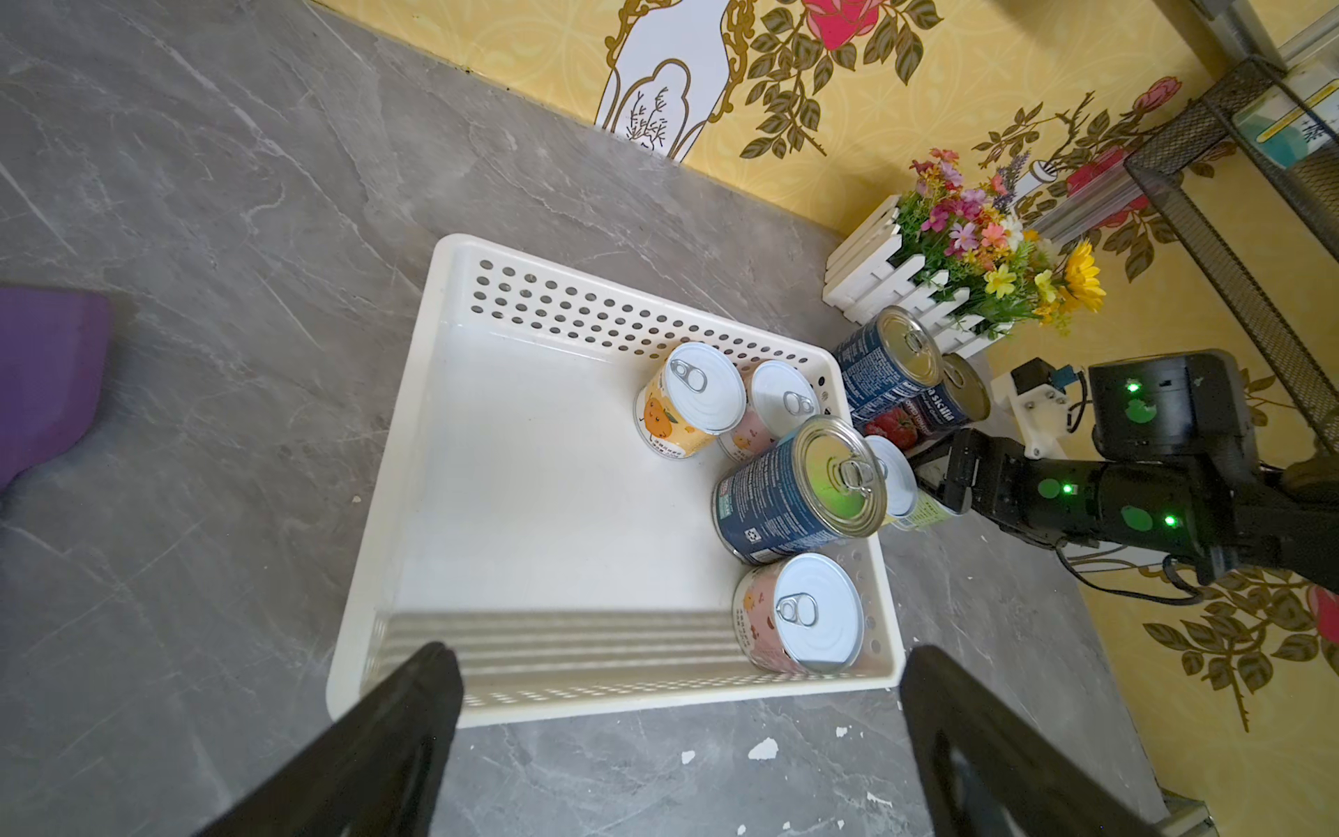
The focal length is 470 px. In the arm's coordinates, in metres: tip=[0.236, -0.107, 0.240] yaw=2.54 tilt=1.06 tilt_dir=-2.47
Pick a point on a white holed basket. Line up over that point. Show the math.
White holed basket: pixel (541, 553)
Going straight down, the gripper lands at: (488, 681)
Offset right in the image ≈ 0.021 m
Offset up in the image ≈ 0.073 m
Image right, in the arm's axes = (cos(yaw), sin(yaw)) = (cos(2.54), sin(2.54)) = (-0.824, 0.566)
Image up, in the arm's axes = (-sin(yaw), cos(yaw)) = (-0.566, -0.824)
Move = offset right * image right + offset up * image up = 0.021 * (-0.824, 0.566) + 0.073 * (-0.566, -0.824) = (-0.059, -0.048) m
Target = tip + move = (0.236, -0.107) + (-0.059, -0.048) = (0.177, -0.155) m
Distance to move = sqrt((-0.059)^2 + (-0.048)^2) = 0.076 m
Already lined up (within 0.02 m)? 0.076 >= 0.02, so no
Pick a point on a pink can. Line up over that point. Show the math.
Pink can: pixel (797, 600)
Going straight down, the gripper lands at: (488, 681)
Offset right in the image ≈ 0.191 m
Offset up in the image ≈ 0.047 m
Image right, in the arm's axes = (cos(yaw), sin(yaw)) = (cos(2.54), sin(2.54)) = (-0.824, 0.566)
Image up, in the arm's axes = (-sin(yaw), cos(yaw)) = (-0.566, -0.824)
Move = offset right * image right + offset up * image up = 0.191 * (-0.824, 0.566) + 0.047 * (-0.566, -0.824) = (-0.184, 0.069) m
Target = tip + move = (0.236, -0.107) + (-0.184, 0.069) = (0.052, -0.038) m
Distance to move = sqrt((-0.184)^2 + 0.069^2) = 0.197 m
Already lined up (within 0.02 m)? 0.197 >= 0.02, so no
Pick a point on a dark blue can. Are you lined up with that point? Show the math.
Dark blue can: pixel (890, 358)
Going straight down, the gripper lands at: (488, 681)
Offset right in the image ≈ 0.295 m
Offset up in the image ≈ 0.246 m
Image right, in the arm's axes = (cos(yaw), sin(yaw)) = (cos(2.54), sin(2.54)) = (-0.824, 0.566)
Image up, in the arm's axes = (-sin(yaw), cos(yaw)) = (-0.566, -0.824)
Move = offset right * image right + offset up * image up = 0.295 * (-0.824, 0.566) + 0.246 * (-0.566, -0.824) = (-0.382, -0.036) m
Target = tip + move = (0.236, -0.107) + (-0.382, -0.036) = (-0.146, -0.143) m
Distance to move = sqrt((-0.382)^2 + (-0.036)^2) = 0.384 m
Lined up (within 0.02 m)? 0.384 >= 0.02, so no
